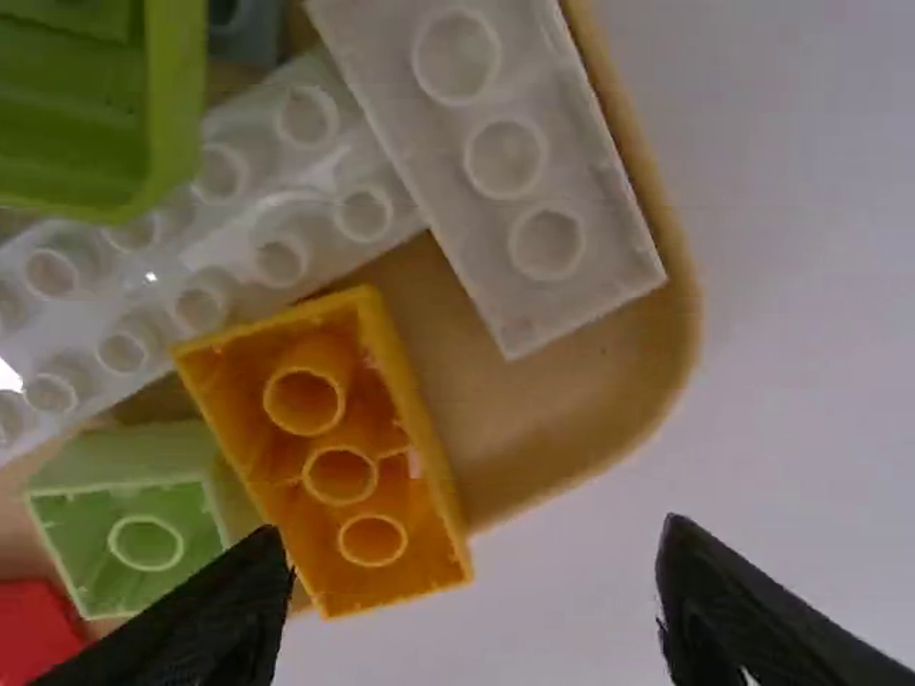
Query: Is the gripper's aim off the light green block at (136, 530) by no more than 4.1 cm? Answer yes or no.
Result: No
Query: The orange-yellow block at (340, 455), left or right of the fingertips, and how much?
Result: 2.4 cm left
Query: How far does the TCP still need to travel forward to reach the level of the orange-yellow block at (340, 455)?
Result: Approximately 1.4 cm
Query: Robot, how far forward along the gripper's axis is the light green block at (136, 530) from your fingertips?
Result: Approximately 0.8 cm
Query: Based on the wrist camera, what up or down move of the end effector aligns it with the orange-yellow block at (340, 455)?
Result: 1.0 cm up
